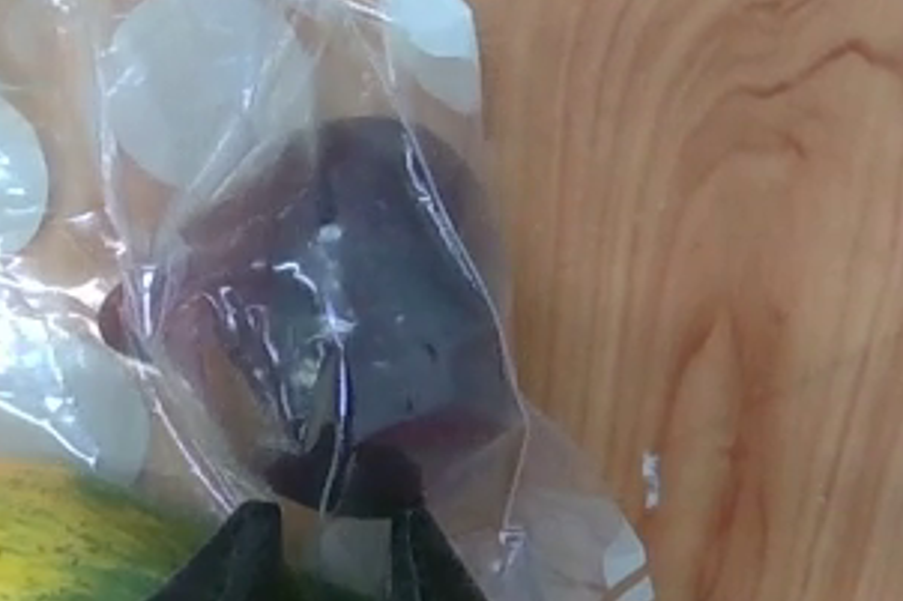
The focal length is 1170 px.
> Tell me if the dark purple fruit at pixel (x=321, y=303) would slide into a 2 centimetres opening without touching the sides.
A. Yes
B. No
B
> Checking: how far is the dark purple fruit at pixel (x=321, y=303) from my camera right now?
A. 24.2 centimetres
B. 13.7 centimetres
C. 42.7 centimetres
B
